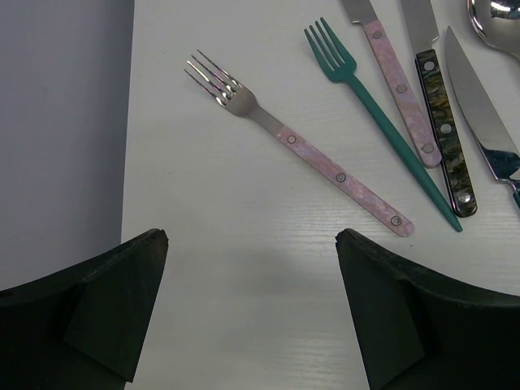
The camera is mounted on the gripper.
Question: Give me the fingertip distance to the black-handled knife located at column 423, row 32. (in inches)
Answer: Around 7.6 inches.

Question: Would moving the gripper 8 inches in its pointing direction leave it still before the teal fork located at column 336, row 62? Return a boolean.
Answer: False

Question: How far back from the lens is the pink-handled knife located at column 419, row 130? (in inches)
Answer: Around 8.2 inches.

Question: Is the teal fork left or right of the robot hand?
Answer: Right.

